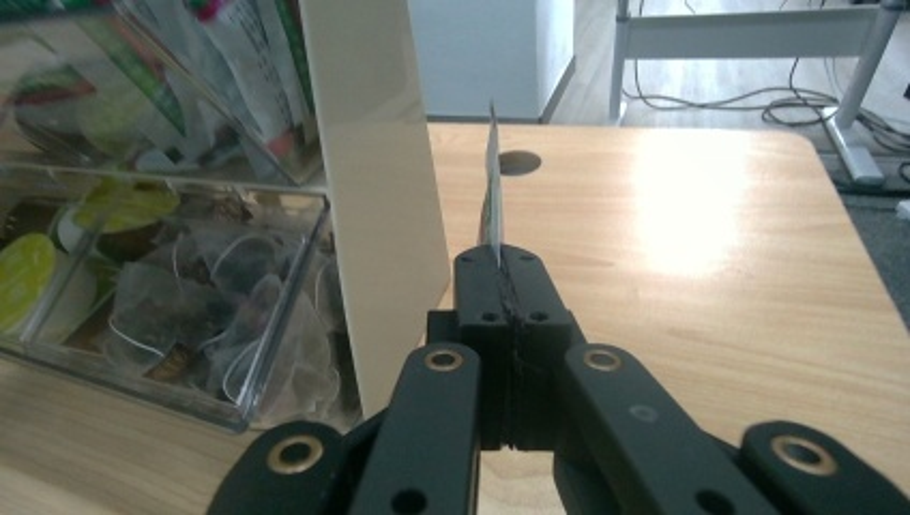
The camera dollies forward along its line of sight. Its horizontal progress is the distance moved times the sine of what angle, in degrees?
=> 51
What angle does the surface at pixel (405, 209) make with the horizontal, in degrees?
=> 89
